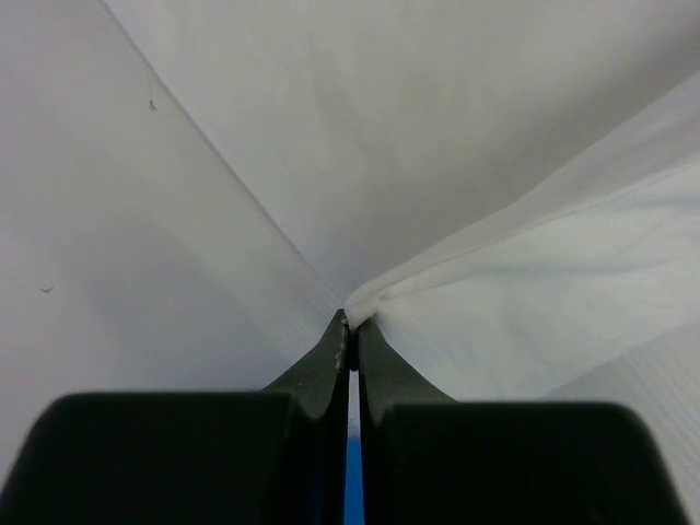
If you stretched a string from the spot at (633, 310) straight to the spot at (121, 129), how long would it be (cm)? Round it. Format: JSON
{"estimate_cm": 26}

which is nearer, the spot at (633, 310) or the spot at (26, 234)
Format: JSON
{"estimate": "spot at (633, 310)"}

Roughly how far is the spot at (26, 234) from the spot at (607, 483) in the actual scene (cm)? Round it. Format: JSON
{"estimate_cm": 29}

